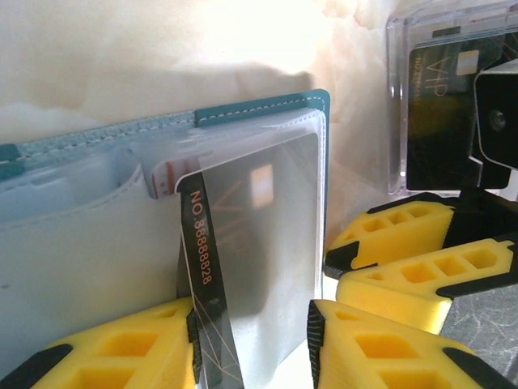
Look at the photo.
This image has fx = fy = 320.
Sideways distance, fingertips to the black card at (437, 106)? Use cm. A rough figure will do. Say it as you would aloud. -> right: ten centimetres
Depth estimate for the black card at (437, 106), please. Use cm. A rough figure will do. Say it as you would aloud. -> seventeen centimetres
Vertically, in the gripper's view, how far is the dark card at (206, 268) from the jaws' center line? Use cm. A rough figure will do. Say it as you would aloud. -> up: two centimetres
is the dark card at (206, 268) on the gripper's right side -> no
